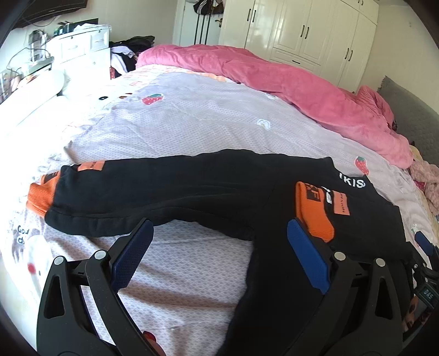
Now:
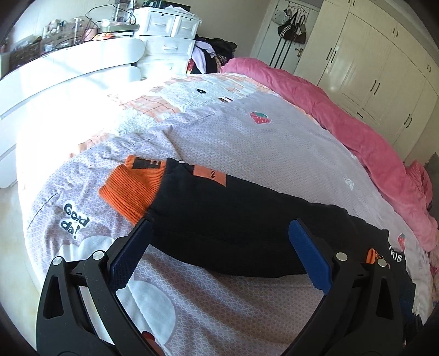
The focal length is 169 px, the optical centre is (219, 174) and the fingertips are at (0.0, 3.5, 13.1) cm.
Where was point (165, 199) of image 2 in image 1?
[58, 194]
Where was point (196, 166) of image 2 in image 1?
[83, 163]
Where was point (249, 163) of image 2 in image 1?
[129, 143]
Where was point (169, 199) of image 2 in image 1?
[61, 194]
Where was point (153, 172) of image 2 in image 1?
[53, 180]
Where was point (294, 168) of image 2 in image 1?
[179, 130]
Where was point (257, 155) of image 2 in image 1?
[139, 133]
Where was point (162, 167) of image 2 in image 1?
[58, 174]
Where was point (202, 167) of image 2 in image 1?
[87, 162]
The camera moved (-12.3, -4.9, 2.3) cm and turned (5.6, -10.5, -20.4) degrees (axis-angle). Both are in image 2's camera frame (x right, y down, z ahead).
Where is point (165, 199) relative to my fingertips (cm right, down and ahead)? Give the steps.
Same point in image 1: (58, 194)
Lens distortion: too large to triangulate
Depth by eye: about 15.1 cm
Right of the camera: about -5.0 cm
Down from the camera: about 2.3 cm
Offset = (right, down, depth) - fingertips = (-5.0, 2.3, 15.1) - (0.0, 3.5, 13.1) = (-5.0, -1.2, 2.0) cm
Between the fingers? no
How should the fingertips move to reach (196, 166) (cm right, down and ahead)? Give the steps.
Same point in image 1: (83, 163)
Lens distortion: too large to triangulate
Depth by eye: about 20.4 cm
Right of the camera = (x - centre x) * depth / focal length = (196 - 219) * 20.4 / 169 = -2.8 cm
Down from the camera = (y - centre y) * depth / focal length = (166 - 174) * 20.4 / 169 = -1.0 cm
Offset = (right, down, depth) - fingertips = (-2.8, -1.0, 20.4) - (0.0, 3.5, 13.1) = (-2.8, -4.5, 7.3) cm
Between the fingers? no
